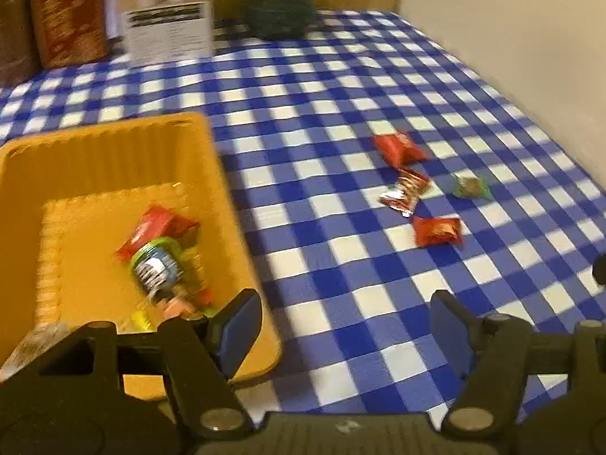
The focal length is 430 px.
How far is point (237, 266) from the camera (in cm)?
26.7
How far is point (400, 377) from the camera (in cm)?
28.2
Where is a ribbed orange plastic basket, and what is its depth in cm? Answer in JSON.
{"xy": [69, 195], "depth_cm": 35.5}
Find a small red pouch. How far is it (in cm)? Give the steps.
Position in the image: (436, 230)
Edges: (415, 231), (461, 231)
Size in pixels = 461 - 415 = 46 px
Actual size ≈ 4.3 cm
Distance = focal length · actual size / size in pixels = 430 · 4.3 / 46 = 40.2 cm
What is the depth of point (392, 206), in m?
0.408
